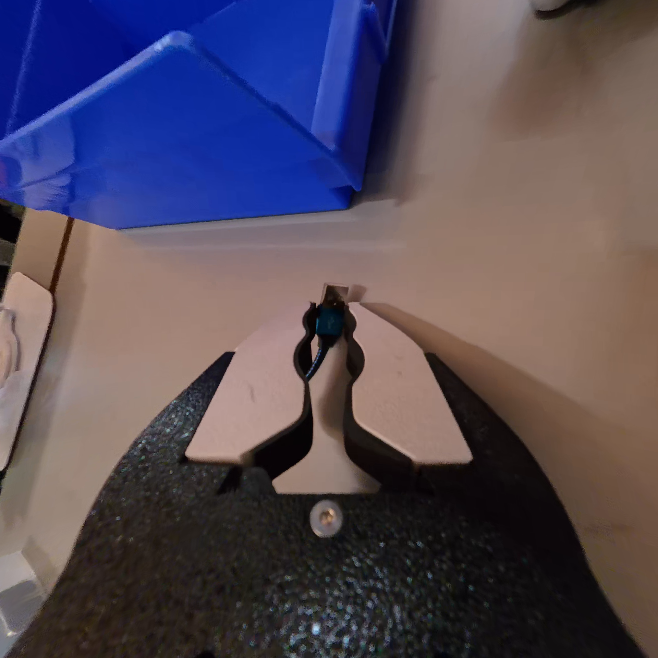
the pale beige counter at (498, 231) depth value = 120mm.
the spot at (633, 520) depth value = 91mm.
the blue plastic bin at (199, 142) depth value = 105mm.
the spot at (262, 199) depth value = 154mm.
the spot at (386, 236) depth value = 145mm.
